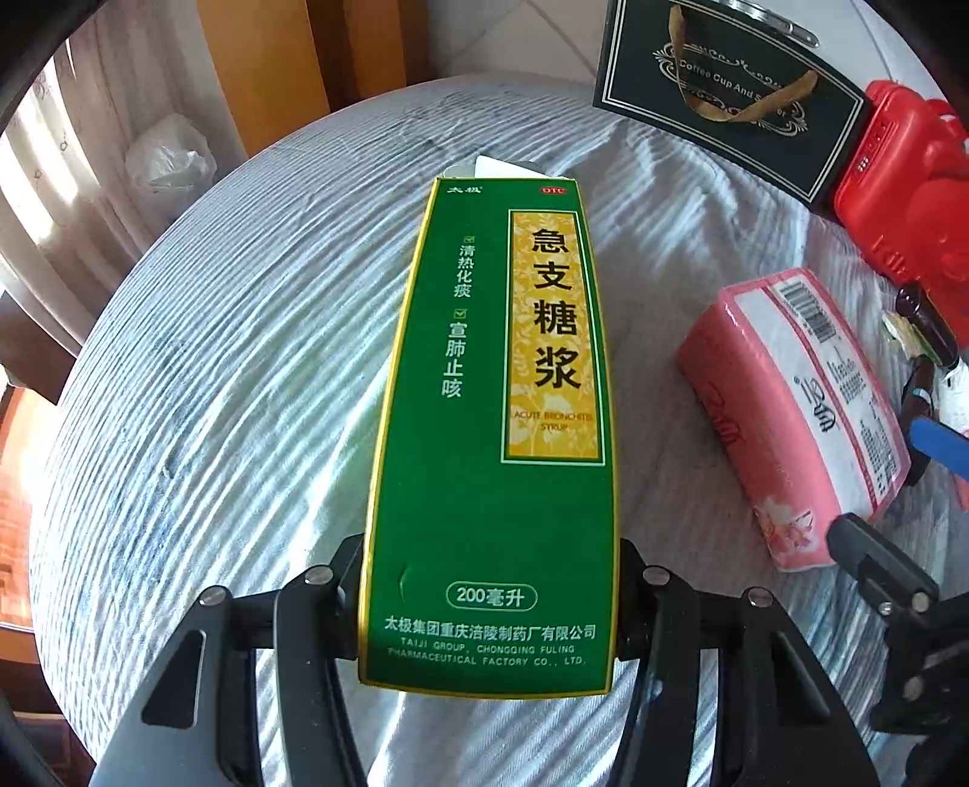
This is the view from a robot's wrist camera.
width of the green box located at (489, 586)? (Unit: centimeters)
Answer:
5.0
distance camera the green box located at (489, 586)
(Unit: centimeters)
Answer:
6.6
